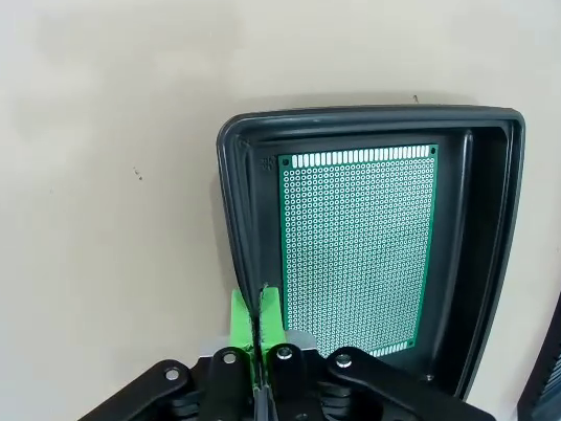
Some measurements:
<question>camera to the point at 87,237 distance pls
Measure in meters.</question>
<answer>Approx. 0.136 m</answer>
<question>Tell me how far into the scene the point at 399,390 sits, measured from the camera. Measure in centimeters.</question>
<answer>Approx. 8.6 cm</answer>
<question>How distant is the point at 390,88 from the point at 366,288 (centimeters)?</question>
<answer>Approx. 9.1 cm</answer>
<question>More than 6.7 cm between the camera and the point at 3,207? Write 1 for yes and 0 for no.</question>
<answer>1</answer>
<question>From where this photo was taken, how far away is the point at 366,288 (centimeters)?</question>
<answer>Approx. 17.1 cm</answer>
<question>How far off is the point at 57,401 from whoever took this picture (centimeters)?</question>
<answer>Approx. 15.4 cm</answer>
